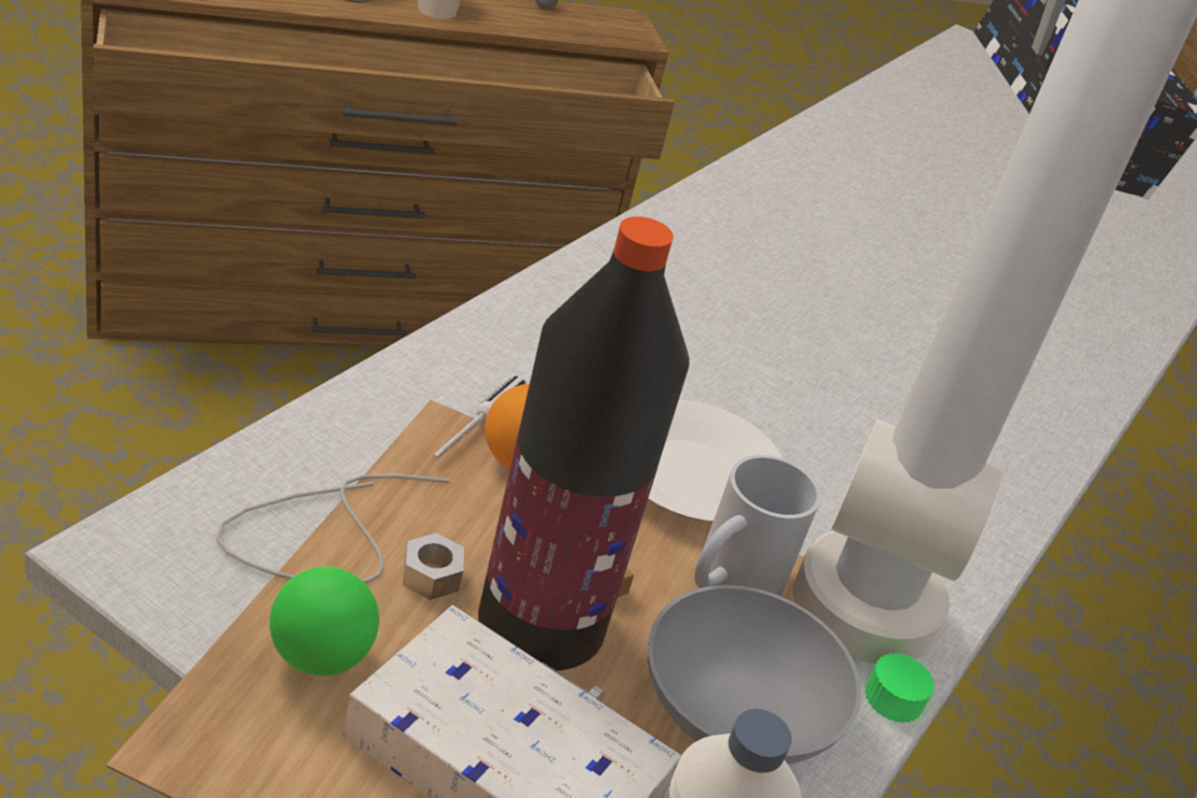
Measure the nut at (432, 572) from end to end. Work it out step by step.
Actual span ≈ 4.7 cm
Edge pixels: (430, 599), (437, 533)
Apparent span = sqrt((437 - 430)^2 + (599 - 533)^2) = 66 px
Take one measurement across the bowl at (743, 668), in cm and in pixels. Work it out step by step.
Actual span ≈ 14.0 cm
Edge pixels: (648, 645), (861, 698)
Apparent span = sqrt((861 - 648)^2 + (698 - 645)^2) = 219 px
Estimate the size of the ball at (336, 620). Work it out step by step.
Actual span ≈ 6.5 cm
Edge pixels: (269, 620), (379, 620)
Apparent span = 379 - 269 = 110 px
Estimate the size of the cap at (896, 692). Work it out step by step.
Actual span ≈ 4.6 cm
Edge pixels: (884, 717), (914, 659)
Apparent span = sqrt((914 - 884)^2 + (717 - 659)^2) = 65 px
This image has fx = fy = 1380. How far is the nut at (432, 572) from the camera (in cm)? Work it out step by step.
Distance from the camera = focal length * actual span / apparent span = 1380 * 4.7 / 66 = 98.3 cm
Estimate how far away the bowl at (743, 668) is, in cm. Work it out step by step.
Distance from the camera = focal length * actual span / apparent span = 1380 * 14.0 / 219 = 88.2 cm
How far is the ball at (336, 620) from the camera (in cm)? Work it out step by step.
Distance from the camera = focal length * actual span / apparent span = 1380 * 6.5 / 110 = 81.5 cm
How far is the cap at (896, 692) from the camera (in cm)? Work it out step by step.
Distance from the camera = focal length * actual span / apparent span = 1380 * 4.6 / 65 = 97.7 cm
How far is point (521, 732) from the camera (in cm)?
80.7
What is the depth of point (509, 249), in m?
2.406
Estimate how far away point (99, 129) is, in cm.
210.2
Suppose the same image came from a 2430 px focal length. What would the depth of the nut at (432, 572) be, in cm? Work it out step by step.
Distance from the camera = focal length * actual span / apparent span = 2430 * 4.7 / 66 = 173.0 cm
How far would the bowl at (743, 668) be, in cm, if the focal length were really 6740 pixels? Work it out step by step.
Distance from the camera = focal length * actual span / apparent span = 6740 * 14.0 / 219 = 430.9 cm
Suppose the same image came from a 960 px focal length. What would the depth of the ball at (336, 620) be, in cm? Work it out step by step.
Distance from the camera = focal length * actual span / apparent span = 960 * 6.5 / 110 = 56.7 cm
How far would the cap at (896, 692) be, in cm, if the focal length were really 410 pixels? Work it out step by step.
Distance from the camera = focal length * actual span / apparent span = 410 * 4.6 / 65 = 29.0 cm
